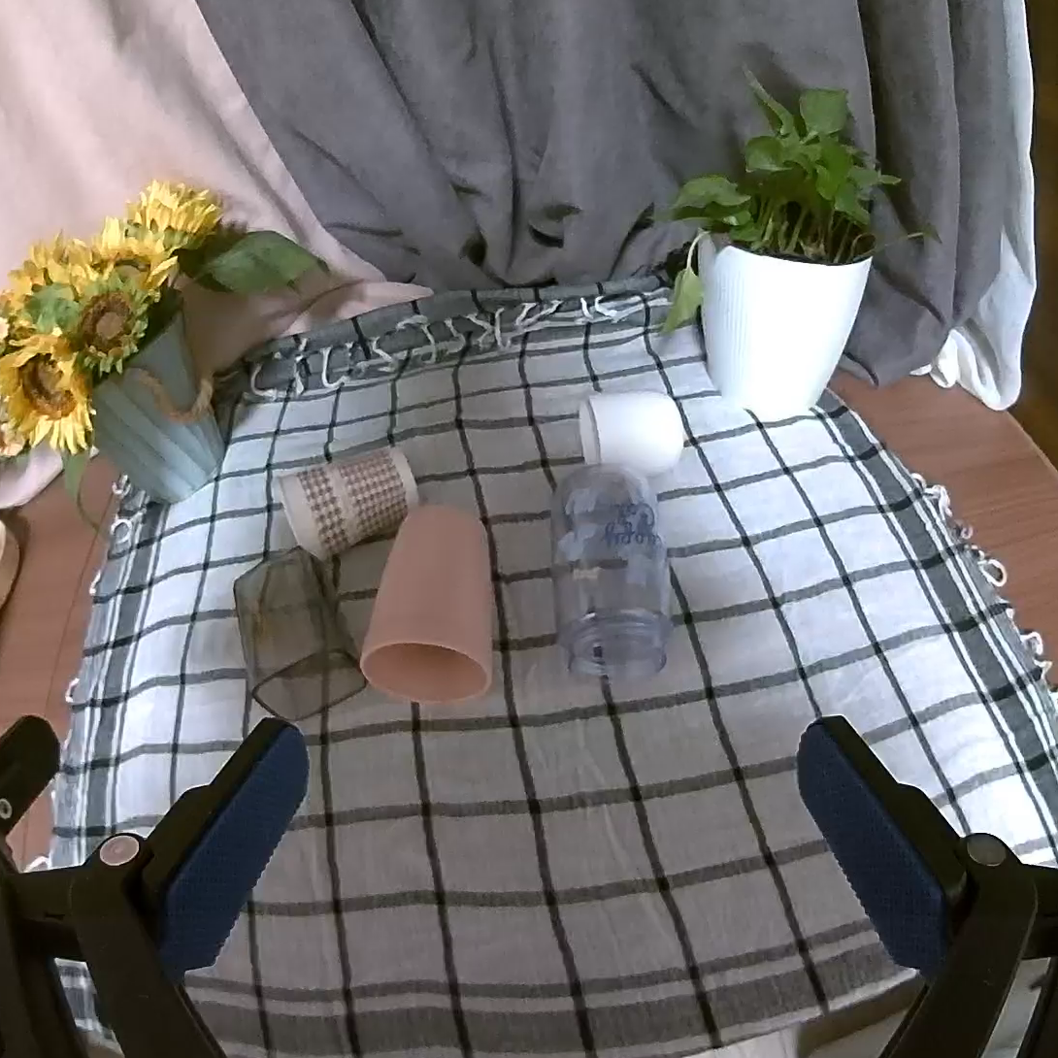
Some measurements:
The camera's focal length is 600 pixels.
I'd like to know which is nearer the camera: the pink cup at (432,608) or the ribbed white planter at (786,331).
pink cup
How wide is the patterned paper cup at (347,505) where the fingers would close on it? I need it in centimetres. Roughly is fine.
6
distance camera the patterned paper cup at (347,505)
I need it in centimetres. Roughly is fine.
39
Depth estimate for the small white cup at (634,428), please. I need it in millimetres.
399
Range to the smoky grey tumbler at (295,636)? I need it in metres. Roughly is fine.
0.32
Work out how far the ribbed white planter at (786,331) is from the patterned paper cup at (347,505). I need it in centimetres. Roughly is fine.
34
